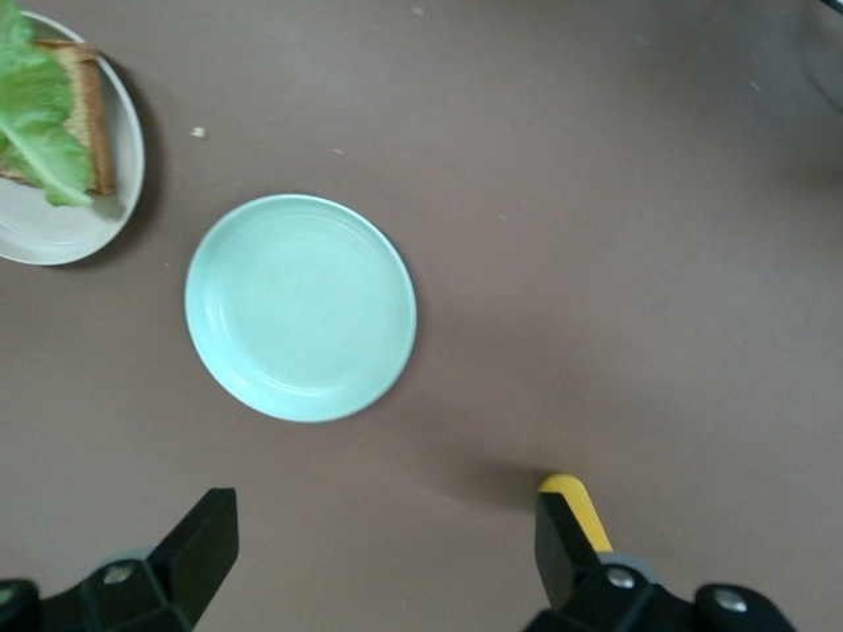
Prompt: How far off are the gripper fingertips from the mint-green plate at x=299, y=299? Round it. Answer in a sentence.
Response: The gap between the jaw tips and the mint-green plate is about 12 inches.

Prompt: Robot self-check: advance 14 inches in gripper direction; still short of the lettuce at x=36, y=95? True or false?
Response: False

Prompt: Is the lettuce at x=36, y=95 sitting left or right of the fingertips? Answer in a sentence.
Response: To grasp the lettuce at x=36, y=95, the jaws have to slide left.

Prompt: Give the straight-line distance between the bread slice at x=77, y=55 and the tool tip. Round it. Answer in a sentence.
Response: The bread slice lies roughly 17 inches from the fingertips.

